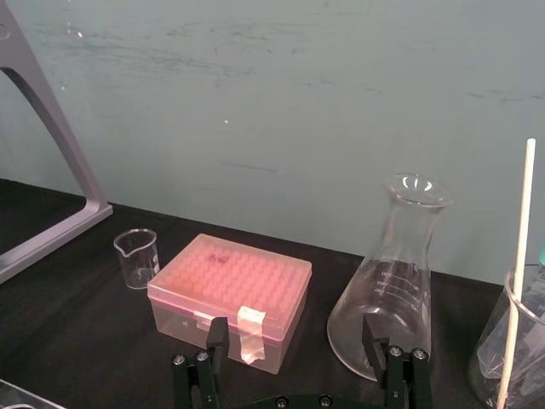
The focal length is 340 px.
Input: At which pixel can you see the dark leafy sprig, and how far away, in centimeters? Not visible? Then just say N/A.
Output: N/A
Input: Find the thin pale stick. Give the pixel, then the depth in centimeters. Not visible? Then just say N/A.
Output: x=519, y=256, 23.5 cm
